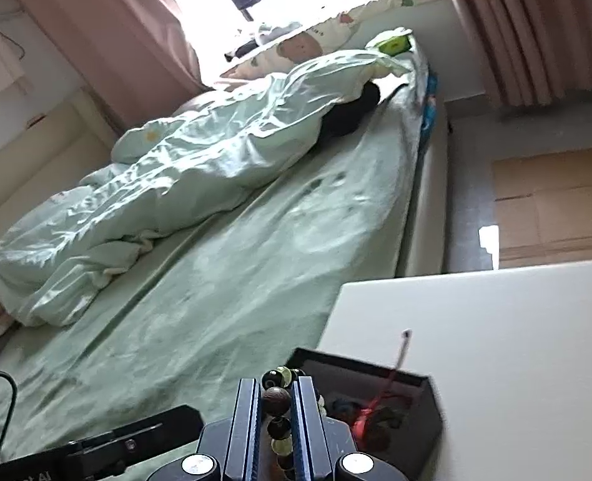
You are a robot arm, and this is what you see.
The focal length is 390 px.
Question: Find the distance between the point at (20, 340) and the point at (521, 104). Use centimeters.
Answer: Roughly 197.5 centimeters in a straight line.

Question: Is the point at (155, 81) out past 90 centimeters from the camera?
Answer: Yep.

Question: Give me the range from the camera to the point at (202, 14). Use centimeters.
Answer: Somewhere near 209.2 centimeters.

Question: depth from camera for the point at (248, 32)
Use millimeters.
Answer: Its depth is about 2291 millimeters.

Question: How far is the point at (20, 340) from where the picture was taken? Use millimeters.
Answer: Somewhere near 896 millimeters.

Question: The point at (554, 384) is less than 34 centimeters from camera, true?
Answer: Yep.

